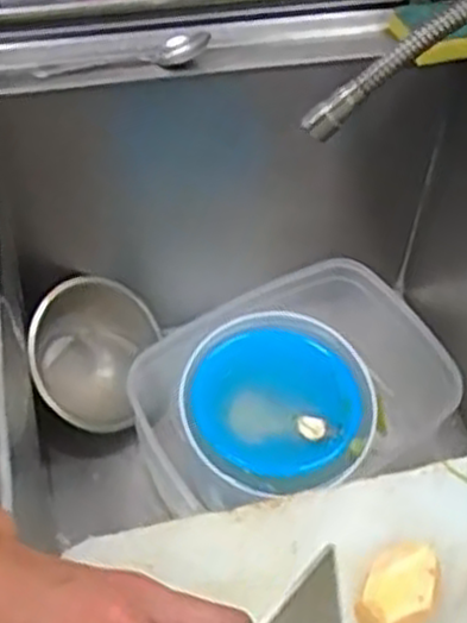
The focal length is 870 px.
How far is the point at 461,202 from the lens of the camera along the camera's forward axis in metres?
1.048

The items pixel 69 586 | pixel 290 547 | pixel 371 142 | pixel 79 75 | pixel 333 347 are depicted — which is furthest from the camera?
pixel 371 142

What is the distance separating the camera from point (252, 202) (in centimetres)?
97.7

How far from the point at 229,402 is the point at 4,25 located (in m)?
0.464

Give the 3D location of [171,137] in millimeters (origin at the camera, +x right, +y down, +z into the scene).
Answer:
(-67, -189, 930)

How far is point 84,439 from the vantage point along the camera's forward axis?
102.3cm

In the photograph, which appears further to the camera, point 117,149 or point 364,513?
point 117,149

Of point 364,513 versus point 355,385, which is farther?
point 355,385

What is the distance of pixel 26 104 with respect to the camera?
0.845 meters

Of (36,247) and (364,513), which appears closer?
(364,513)

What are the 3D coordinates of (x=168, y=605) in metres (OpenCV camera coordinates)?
(-0.029, 0.128, 0.410)

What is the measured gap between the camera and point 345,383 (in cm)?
94.4

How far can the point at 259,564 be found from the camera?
503mm

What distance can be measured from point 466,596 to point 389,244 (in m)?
0.701

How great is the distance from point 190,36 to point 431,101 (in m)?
0.305

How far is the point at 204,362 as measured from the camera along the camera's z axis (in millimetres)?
1000

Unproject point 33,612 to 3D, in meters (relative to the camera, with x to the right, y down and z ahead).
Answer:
(-0.086, 0.128, 0.401)

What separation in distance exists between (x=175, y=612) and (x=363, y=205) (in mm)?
803

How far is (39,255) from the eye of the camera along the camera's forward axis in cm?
101.3

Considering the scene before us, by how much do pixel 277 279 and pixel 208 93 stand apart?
27.2cm

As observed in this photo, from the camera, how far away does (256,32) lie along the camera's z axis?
90.2 cm

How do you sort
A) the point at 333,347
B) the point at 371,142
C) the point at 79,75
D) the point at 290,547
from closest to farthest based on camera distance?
1. the point at 290,547
2. the point at 79,75
3. the point at 333,347
4. the point at 371,142

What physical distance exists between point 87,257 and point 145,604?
66.9 centimetres
